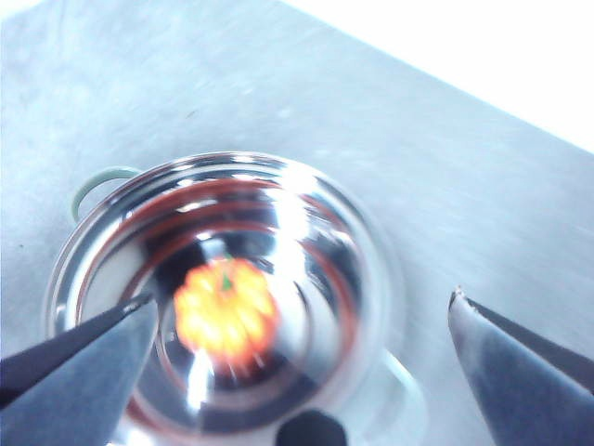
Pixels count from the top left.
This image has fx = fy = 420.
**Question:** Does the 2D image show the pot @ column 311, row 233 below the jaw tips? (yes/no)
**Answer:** No.

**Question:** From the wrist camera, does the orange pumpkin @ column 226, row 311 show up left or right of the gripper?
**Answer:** For the orange pumpkin @ column 226, row 311, it's left.

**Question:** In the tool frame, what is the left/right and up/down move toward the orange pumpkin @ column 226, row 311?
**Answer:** The gripper should go 56 millimetres to the left and 100 millimetres down.

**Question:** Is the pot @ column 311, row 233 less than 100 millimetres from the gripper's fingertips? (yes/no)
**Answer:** No.

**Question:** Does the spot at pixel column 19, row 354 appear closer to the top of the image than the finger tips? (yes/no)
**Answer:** No.

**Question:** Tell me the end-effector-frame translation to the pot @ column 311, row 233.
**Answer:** Using the gripper's own axes, the move from the fingertips to the pot @ column 311, row 233 is 7 millimetres to the right, 66 millimetres down and 213 millimetres forward.

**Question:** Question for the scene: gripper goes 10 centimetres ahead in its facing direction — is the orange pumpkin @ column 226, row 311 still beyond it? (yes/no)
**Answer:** Yes.

